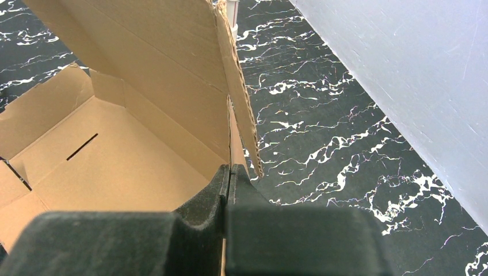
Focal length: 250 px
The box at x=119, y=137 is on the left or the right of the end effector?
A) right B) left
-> B)
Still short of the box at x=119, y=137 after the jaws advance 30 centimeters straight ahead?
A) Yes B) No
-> B)
